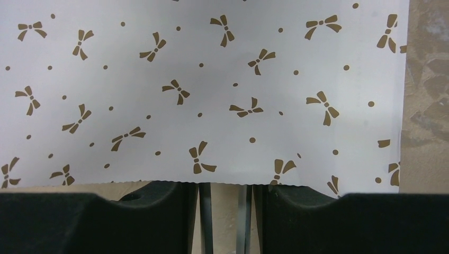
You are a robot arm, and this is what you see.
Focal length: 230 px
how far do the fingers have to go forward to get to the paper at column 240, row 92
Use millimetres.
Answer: around 6 mm
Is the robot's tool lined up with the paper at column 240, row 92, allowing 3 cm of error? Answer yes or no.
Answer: no
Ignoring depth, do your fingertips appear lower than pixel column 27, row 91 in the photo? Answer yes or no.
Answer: yes
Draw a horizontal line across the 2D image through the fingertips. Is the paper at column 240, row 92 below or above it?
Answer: above
